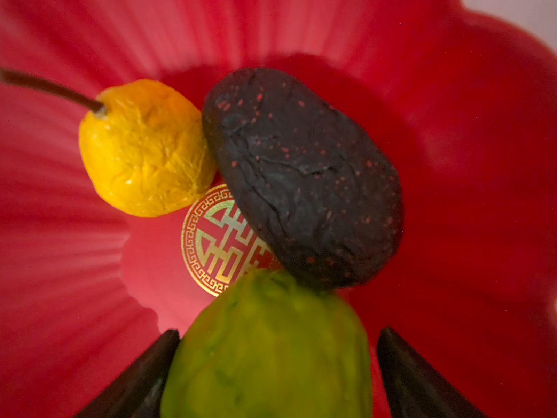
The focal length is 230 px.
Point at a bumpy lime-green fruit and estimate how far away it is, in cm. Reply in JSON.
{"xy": [272, 354], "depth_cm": 6.3}
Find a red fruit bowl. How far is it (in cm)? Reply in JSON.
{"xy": [470, 103], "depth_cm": 7.9}
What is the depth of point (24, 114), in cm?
10.7
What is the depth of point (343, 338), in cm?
7.3
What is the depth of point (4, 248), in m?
0.109
